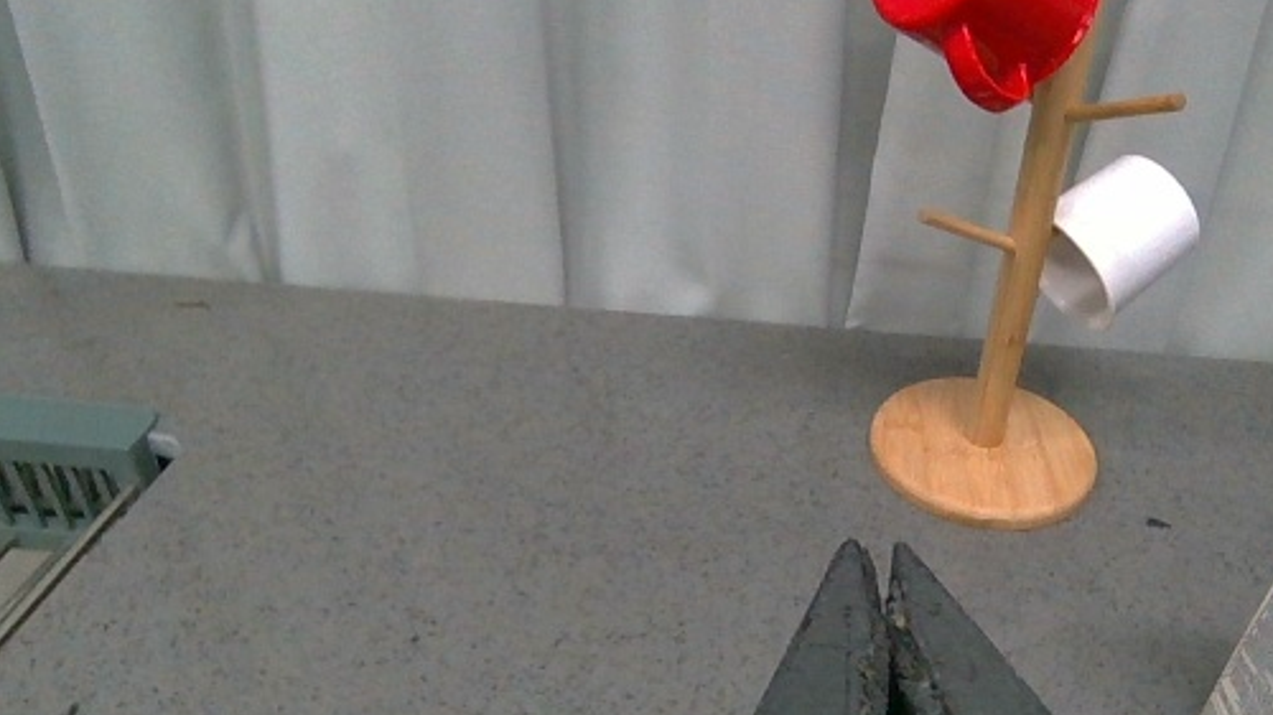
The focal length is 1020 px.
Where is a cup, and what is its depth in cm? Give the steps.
Pixel: (1129, 220)
Edges: (1049, 298), (1172, 175)
Span in pixels = √((1172 - 1049)² + (298 - 175)²) = 174 px
Real span ≈ 9.2 cm
Depth = focal length × real span / span in pixels = 1020 × 9.2 / 174 = 53.9 cm
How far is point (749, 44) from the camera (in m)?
0.599
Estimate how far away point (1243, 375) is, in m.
0.688
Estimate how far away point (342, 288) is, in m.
0.710
